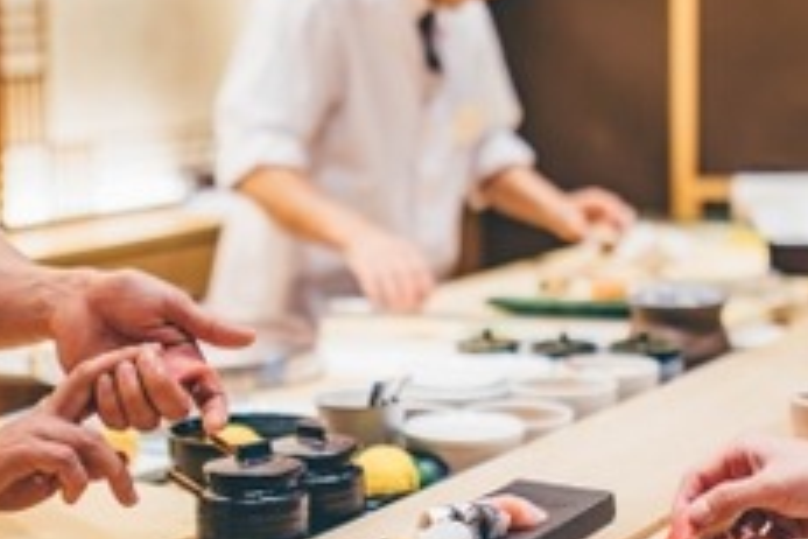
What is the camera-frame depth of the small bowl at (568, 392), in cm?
288.1
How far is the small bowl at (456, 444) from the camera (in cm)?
258.0
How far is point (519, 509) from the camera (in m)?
2.102
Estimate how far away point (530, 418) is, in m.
2.762
